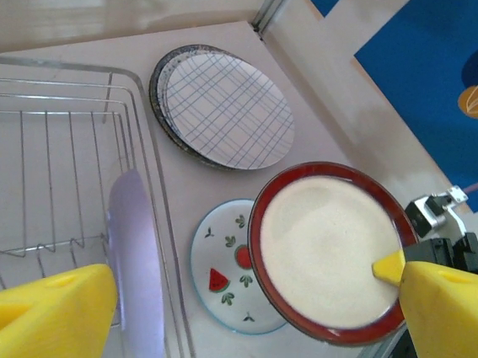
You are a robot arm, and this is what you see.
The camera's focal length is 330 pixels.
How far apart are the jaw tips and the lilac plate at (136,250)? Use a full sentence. The gap between the jaw tips and the lilac plate at (136,250) is about 211 mm.
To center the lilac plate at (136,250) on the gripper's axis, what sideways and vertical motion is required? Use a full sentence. In the gripper frame, pointing the fingers straight at the lilac plate at (136,250) calls for a shift of 99 mm to the left and 118 mm down.
